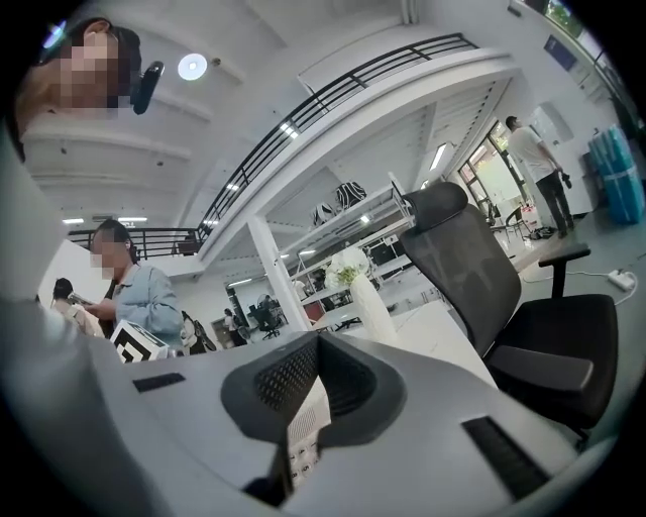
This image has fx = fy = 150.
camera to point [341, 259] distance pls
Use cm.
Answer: 36.8
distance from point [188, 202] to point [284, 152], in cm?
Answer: 478.3
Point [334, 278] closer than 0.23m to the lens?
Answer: no
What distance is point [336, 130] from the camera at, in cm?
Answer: 160.8
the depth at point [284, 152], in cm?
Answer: 187.5
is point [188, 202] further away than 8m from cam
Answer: no
